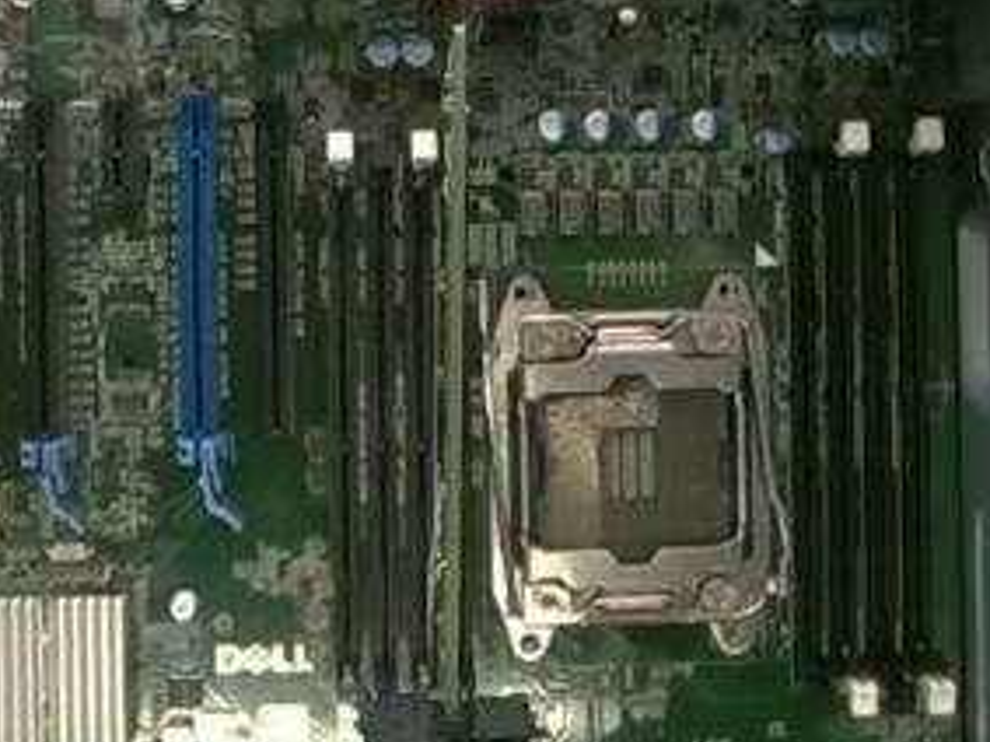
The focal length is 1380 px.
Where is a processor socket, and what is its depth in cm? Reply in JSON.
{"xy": [634, 491], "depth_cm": 37.3}
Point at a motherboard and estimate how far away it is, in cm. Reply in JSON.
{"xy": [306, 334], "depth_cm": 37.4}
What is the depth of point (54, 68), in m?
0.375
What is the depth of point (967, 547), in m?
0.374
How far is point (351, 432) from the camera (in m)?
0.372
